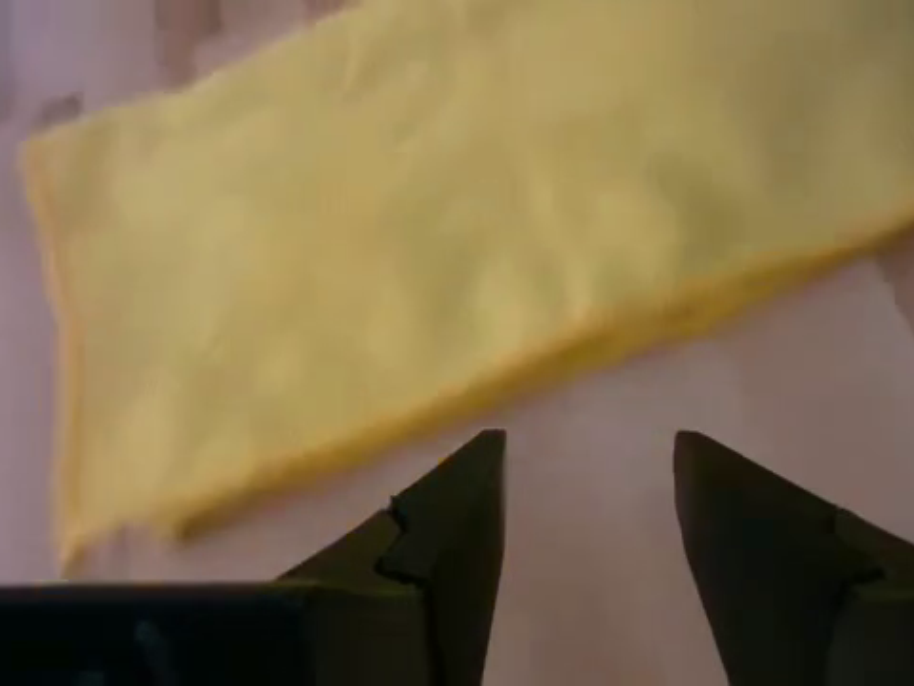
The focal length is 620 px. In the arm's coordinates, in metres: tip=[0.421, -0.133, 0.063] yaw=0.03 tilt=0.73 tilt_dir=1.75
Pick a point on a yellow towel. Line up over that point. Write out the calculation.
Yellow towel: at (490, 210)
Spot straight below the gripper: (602, 495)
Gap right in the picture ≈ -0.031 m
Gap up in the picture ≈ 0.083 m
Picture right, in the arm's axes = (cos(yaw), sin(yaw)) = (cos(0.03), sin(0.03)) = (1.000, 0.030)
Picture up, in the arm's axes = (-sin(yaw), cos(yaw)) = (-0.030, 1.000)
Move = gap right · picture right + gap up · picture up = -0.031 · (1.000, 0.030) + 0.083 · (-0.030, 1.000) = (-0.033, 0.082) m
Target = tip + move = (0.421, -0.133) + (-0.033, 0.082) = (0.388, -0.051) m
Distance to move = √((-0.033)² + 0.082²) = 0.088 m
Already lined up (within 0.02 m)? 0.088 ≥ 0.02, so no
